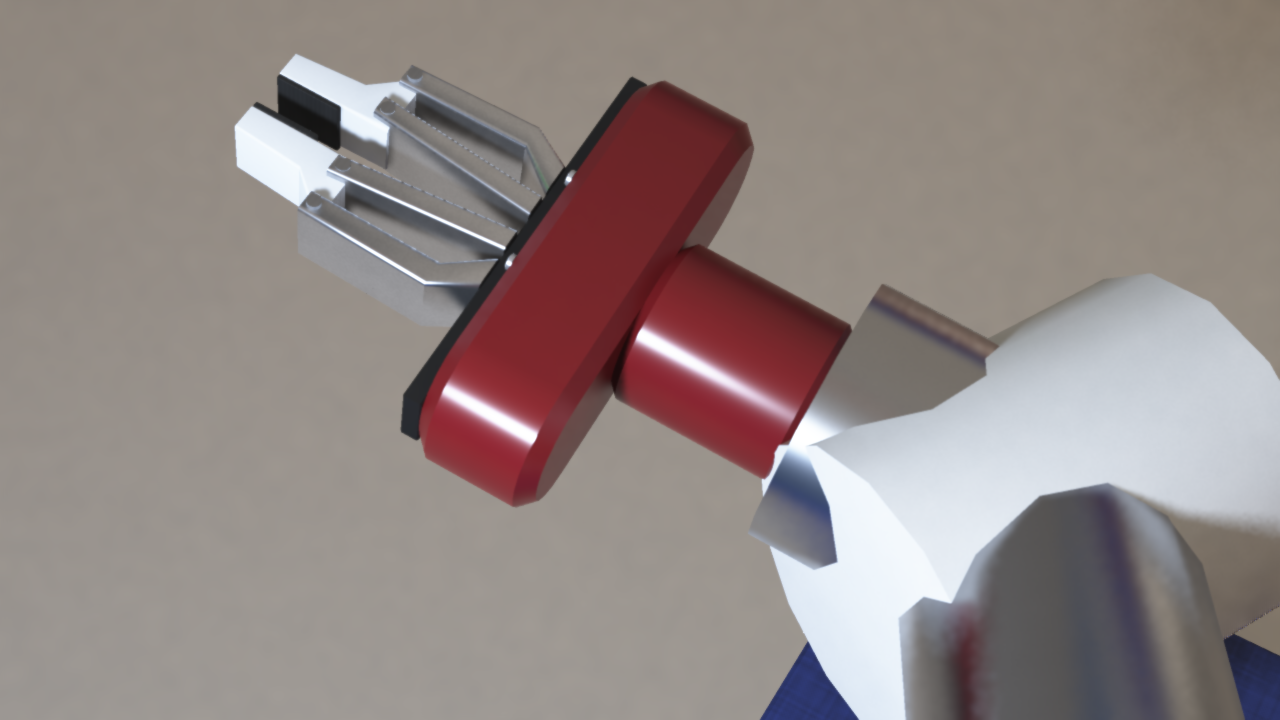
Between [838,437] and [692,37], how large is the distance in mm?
1503

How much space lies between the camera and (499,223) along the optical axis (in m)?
0.586

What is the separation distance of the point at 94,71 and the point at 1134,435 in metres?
1.595

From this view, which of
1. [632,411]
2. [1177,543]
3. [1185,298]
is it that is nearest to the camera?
[1177,543]

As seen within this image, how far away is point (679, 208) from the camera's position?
0.582m

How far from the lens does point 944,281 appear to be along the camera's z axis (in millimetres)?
1829

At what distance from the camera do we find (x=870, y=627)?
56.0 centimetres

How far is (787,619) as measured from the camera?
1618 millimetres

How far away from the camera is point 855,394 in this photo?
1.788ft

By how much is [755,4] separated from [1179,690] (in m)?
1.627

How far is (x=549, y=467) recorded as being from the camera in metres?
0.561

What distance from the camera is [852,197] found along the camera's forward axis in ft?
6.188

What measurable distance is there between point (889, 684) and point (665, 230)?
0.141 meters

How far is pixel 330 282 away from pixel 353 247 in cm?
124.7

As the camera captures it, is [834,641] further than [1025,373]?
Yes

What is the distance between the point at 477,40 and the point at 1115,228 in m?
0.634

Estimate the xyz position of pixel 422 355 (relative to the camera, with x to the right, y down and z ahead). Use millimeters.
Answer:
(-187, -4, 1765)

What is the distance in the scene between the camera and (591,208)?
1.896ft

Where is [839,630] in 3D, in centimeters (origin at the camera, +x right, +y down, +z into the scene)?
(5.6, 7.6, 58.1)

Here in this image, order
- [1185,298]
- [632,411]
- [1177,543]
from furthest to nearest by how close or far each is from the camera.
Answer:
[632,411] → [1185,298] → [1177,543]

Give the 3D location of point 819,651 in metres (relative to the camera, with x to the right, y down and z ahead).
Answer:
(0.053, 0.085, 0.601)

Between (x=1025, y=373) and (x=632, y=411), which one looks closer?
(x=1025, y=373)
